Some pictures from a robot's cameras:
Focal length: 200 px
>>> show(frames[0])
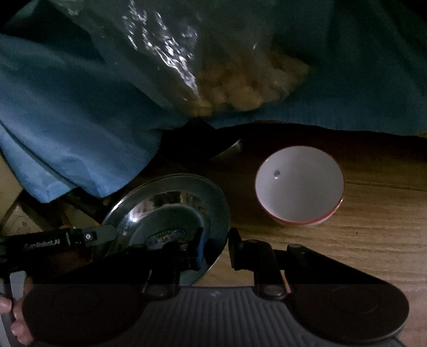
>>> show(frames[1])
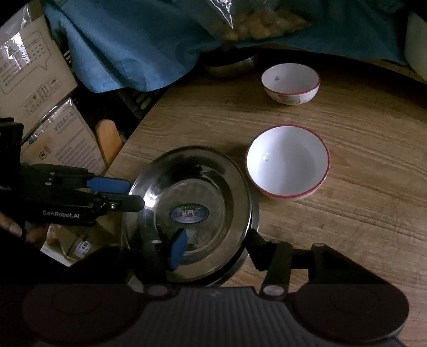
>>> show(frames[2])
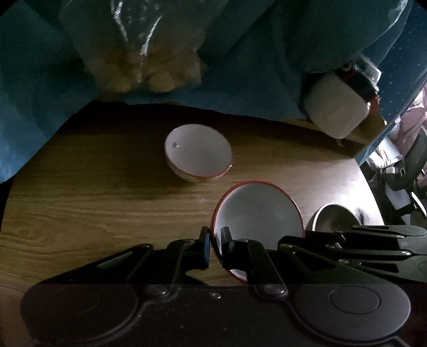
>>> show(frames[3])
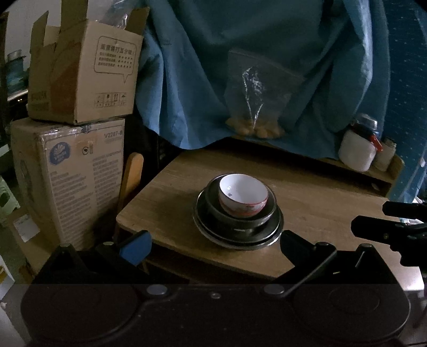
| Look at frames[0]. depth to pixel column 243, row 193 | 22.1 cm. |
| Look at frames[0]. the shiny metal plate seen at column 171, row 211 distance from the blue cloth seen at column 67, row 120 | 18.7 cm. |
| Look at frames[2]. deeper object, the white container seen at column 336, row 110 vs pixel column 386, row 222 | Pixel column 386, row 222. |
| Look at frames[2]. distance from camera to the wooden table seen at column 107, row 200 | 20.3 cm. |
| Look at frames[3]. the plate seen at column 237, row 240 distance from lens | 30.1 cm. |
